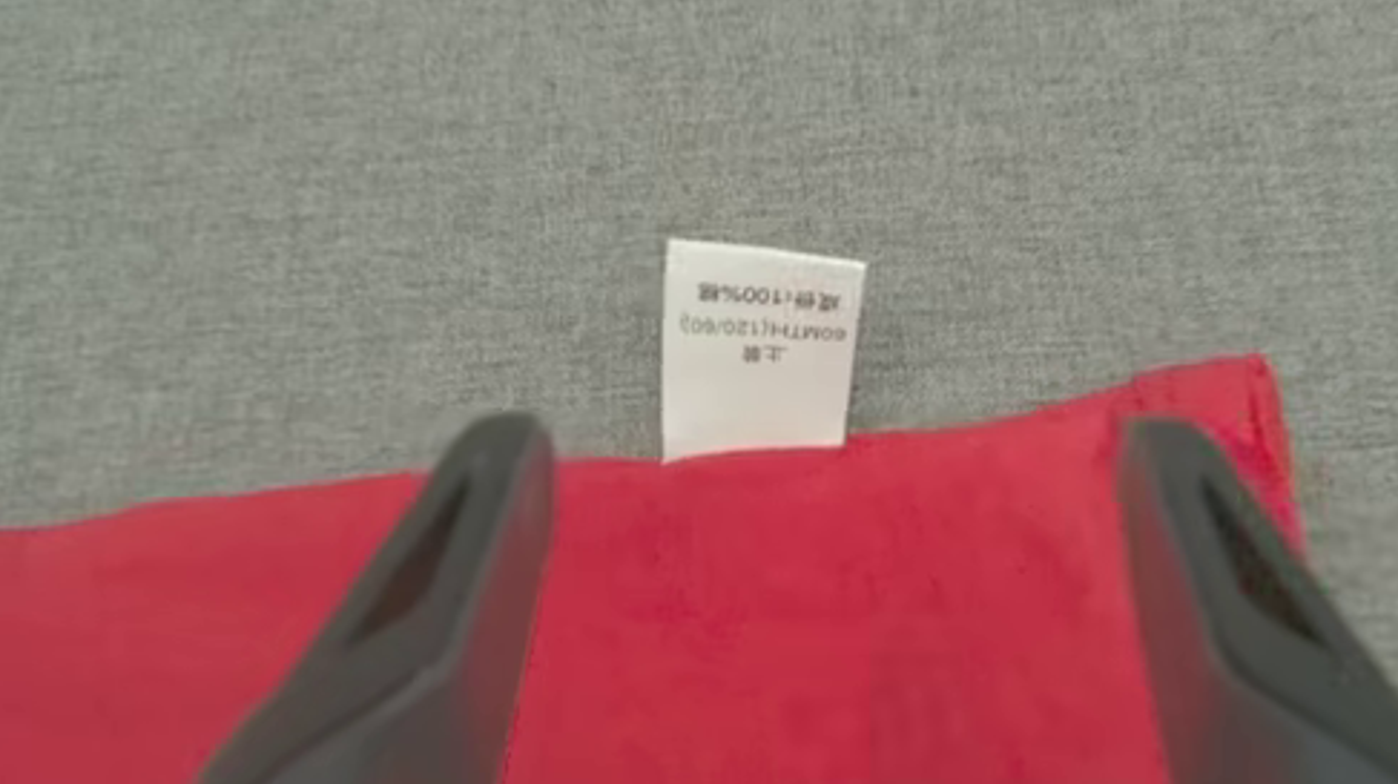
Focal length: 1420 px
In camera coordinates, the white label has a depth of 7.7 inches.
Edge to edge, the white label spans 1.0 inches.
